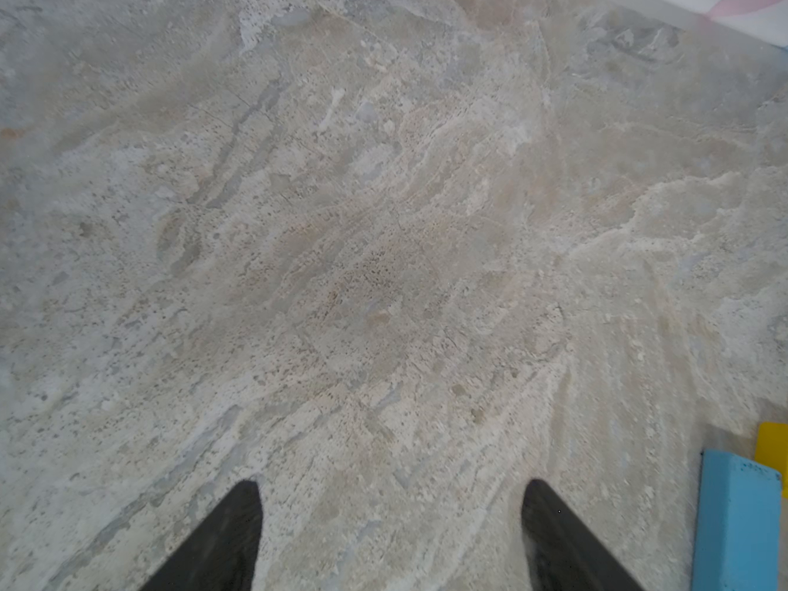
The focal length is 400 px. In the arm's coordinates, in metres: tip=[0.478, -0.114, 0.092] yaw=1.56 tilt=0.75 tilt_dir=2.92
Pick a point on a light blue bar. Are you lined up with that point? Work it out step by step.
Light blue bar: pixel (739, 496)
Spot straight below the gripper: (360, 446)
Error right in the image ≈ 0.171 m
Error up in the image ≈ -0.023 m
Image right, in the arm's axes = (cos(yaw), sin(yaw)) = (cos(1.56), sin(1.56)) = (0.011, 1.000)
Image up, in the arm's axes = (-sin(yaw), cos(yaw)) = (-1.000, 0.011)
Move = error right × image right + error up × image up = 0.171 × (0.011, 1.000) + (-0.023) × (-1.000, 0.011) = (0.025, 0.171) m
Target = tip + move = (0.478, -0.114) + (0.025, 0.171) = (0.503, 0.057) m
Length of the move = √(0.025² + 0.171²) = 0.173 m
Lined up (within 0.02 m)? 0.173 ≥ 0.02, so no
